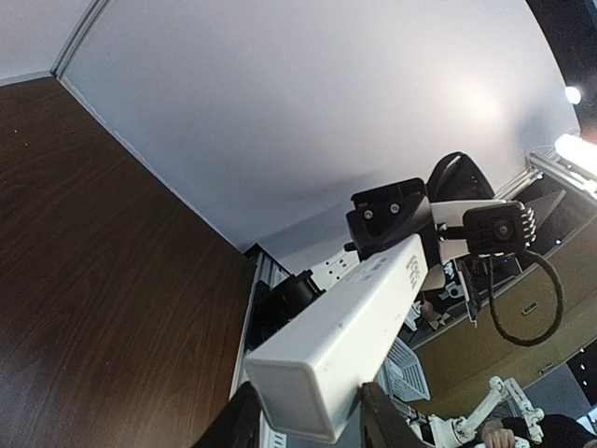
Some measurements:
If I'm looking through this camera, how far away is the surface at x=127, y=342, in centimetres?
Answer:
about 37 centimetres
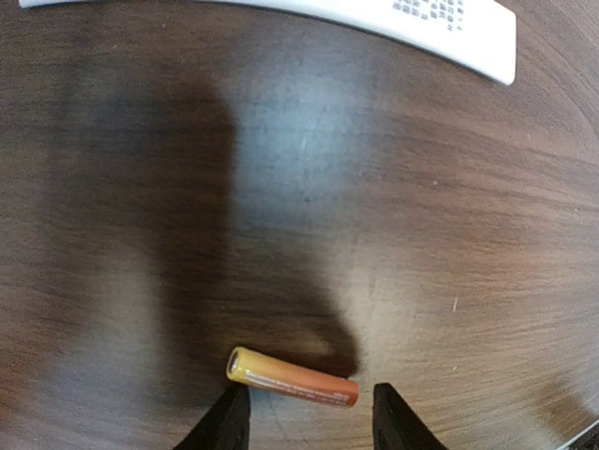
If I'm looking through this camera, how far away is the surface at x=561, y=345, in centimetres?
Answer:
about 14 centimetres
